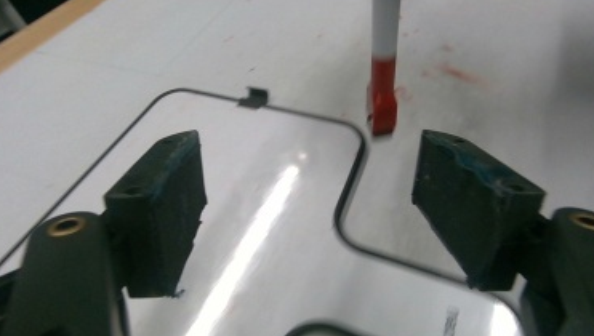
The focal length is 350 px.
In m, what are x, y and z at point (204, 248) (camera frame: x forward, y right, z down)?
(0.178, -0.048, 0.042)

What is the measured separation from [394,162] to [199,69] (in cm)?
18.0

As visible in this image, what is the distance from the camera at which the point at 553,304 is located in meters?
0.07

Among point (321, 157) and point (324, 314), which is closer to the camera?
point (324, 314)

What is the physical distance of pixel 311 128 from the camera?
0.743 ft

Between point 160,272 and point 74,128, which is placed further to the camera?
point 74,128

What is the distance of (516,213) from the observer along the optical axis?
0.08 meters

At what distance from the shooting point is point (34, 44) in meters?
0.38

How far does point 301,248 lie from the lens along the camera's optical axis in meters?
0.17

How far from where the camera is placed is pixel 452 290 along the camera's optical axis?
0.15 meters

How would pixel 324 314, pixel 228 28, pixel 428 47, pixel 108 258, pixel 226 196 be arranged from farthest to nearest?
pixel 228 28 → pixel 428 47 → pixel 226 196 → pixel 324 314 → pixel 108 258

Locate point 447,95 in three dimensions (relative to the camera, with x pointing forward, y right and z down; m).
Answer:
(0.242, 0.103, -0.050)

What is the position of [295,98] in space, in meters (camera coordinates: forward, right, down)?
(0.254, -0.001, -0.050)

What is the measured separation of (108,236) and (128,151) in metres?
0.17

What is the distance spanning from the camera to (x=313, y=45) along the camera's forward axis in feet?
0.97

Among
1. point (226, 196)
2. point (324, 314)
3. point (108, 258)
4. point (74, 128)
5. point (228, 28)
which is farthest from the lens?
point (228, 28)

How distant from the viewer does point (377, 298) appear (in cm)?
15.4

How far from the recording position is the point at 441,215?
0.10 metres

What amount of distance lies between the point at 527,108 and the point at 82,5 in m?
0.47

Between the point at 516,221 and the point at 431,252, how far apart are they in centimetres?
9.9

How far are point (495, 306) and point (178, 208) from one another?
0.14 meters

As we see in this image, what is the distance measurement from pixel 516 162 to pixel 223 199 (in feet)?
0.55

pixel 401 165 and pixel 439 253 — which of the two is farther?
pixel 401 165
